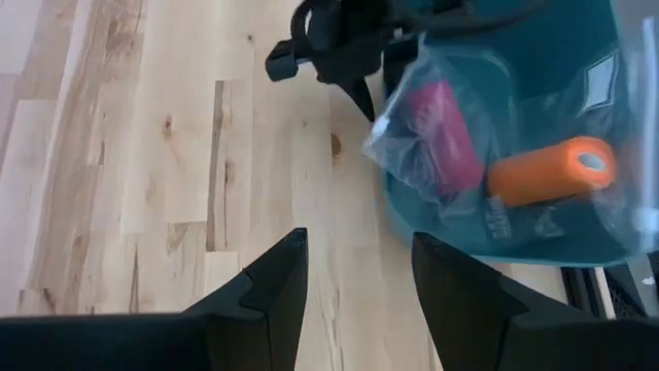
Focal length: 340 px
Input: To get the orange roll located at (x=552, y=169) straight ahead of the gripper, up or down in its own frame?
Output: down
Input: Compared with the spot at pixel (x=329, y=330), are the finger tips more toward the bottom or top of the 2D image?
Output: top
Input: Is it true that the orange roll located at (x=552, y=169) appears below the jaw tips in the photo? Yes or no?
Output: no
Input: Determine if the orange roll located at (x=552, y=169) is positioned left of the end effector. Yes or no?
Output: no
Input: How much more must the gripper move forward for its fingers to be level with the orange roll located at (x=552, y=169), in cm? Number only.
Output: 17
